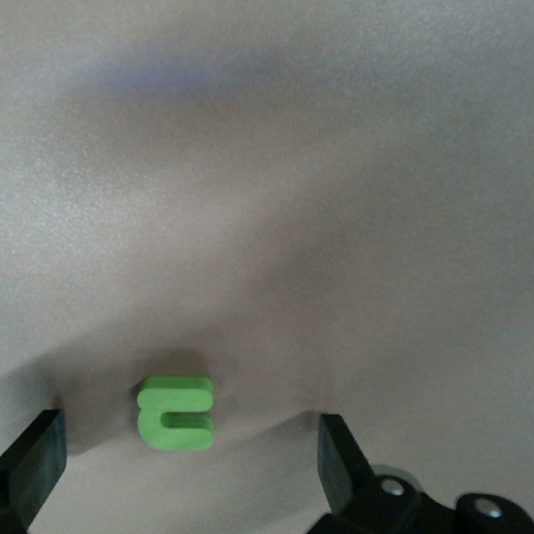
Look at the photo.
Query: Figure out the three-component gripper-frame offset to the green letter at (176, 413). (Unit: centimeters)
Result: left: 0.4, up: 1.6 and back: 1.7
